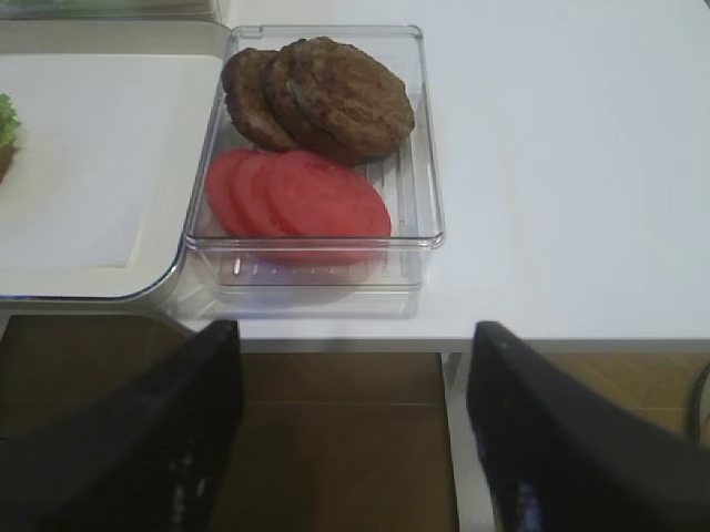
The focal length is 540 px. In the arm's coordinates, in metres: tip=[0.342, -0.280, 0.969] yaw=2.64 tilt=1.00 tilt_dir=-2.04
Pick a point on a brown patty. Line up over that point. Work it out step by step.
Brown patty: pixel (247, 108)
Where the gripper would land: (372, 502)
Offset right in the image ≈ -0.070 m
Offset up in the image ≈ 0.210 m
Image right, in the arm's axes = (cos(yaw), sin(yaw)) = (cos(2.64), sin(2.64)) = (-0.877, 0.481)
Image up, in the arm's axes = (-sin(yaw), cos(yaw)) = (-0.481, -0.877)
Move = offset right * image right + offset up * image up = -0.070 * (-0.877, 0.481) + 0.210 * (-0.481, -0.877) = (-0.040, -0.218) m
Target = tip + move = (0.342, -0.280) + (-0.040, -0.218) = (0.302, -0.498) m
Length of the move = sqrt((-0.040)^2 + (-0.218)^2) = 0.222 m
Already lined up (within 0.02 m)? 0.222 >= 0.02, so no
